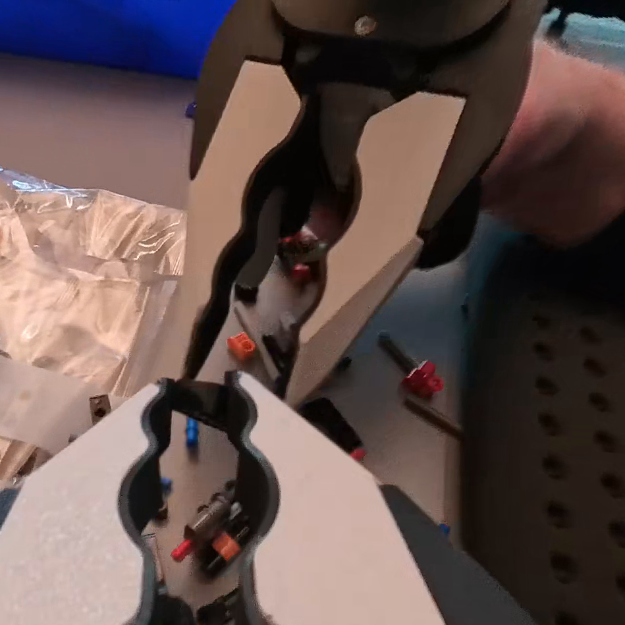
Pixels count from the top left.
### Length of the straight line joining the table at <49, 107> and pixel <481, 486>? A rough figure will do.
0.39 metres

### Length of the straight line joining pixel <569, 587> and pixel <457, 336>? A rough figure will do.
0.14 metres

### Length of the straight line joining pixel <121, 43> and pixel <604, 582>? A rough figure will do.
0.47 metres

